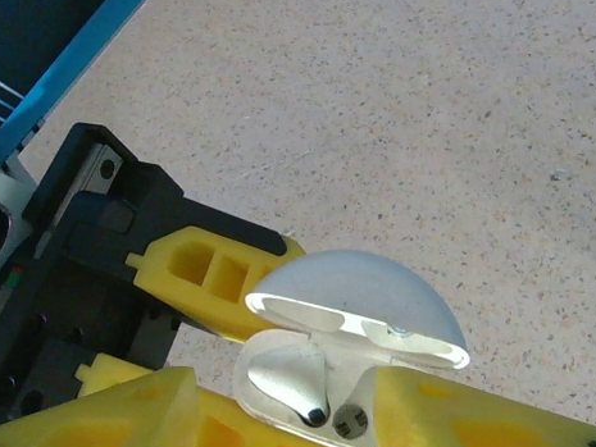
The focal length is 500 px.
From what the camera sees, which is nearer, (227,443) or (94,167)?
(227,443)

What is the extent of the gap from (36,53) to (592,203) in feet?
1.960

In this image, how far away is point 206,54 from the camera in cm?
48.7

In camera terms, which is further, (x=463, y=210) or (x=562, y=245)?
(x=463, y=210)

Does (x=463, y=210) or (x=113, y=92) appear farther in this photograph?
(x=113, y=92)

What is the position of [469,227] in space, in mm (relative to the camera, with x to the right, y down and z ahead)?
(115, 2, 340)

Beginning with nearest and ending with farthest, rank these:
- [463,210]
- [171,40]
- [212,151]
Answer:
[463,210] < [212,151] < [171,40]

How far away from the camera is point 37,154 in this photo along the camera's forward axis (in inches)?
21.25

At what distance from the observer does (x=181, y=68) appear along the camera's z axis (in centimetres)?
49.5

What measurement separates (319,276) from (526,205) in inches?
10.63

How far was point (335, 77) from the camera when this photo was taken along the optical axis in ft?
1.378

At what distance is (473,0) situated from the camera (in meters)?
0.393

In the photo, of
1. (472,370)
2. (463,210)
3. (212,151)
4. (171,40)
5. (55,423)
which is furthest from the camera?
(171,40)

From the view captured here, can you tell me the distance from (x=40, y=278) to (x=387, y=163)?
0.291 meters

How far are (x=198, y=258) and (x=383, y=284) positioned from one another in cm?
5.1

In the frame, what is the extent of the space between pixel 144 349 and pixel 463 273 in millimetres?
231

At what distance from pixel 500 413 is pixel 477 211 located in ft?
0.941

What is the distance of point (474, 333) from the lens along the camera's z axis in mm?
319

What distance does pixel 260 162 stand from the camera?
1.384ft

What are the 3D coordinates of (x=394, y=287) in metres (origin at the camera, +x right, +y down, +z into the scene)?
(0.019, 0.013, 0.102)

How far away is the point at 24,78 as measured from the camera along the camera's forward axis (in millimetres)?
591

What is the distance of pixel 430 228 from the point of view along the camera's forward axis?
351 mm

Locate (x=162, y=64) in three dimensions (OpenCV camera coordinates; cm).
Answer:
(-14.1, -16.5, 50.7)
